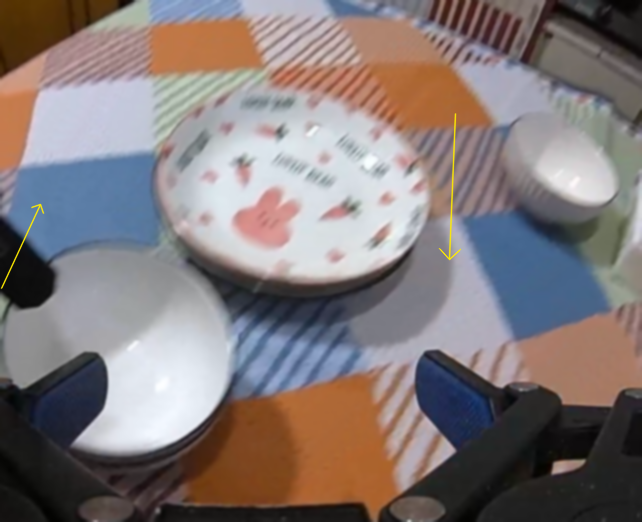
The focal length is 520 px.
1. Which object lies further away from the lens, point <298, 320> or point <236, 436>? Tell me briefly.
It's point <298, 320>.
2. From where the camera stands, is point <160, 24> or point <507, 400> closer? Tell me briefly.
Point <507, 400> sits closer.
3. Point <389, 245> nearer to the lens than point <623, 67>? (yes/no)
yes
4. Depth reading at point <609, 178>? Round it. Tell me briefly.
Estimated at 0.45 meters.
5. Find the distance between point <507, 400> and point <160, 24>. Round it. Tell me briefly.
0.62 meters
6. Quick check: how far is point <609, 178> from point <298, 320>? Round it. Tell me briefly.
Roughly 0.33 meters in a straight line.
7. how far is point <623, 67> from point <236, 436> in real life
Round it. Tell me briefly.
They're about 1.37 meters apart.
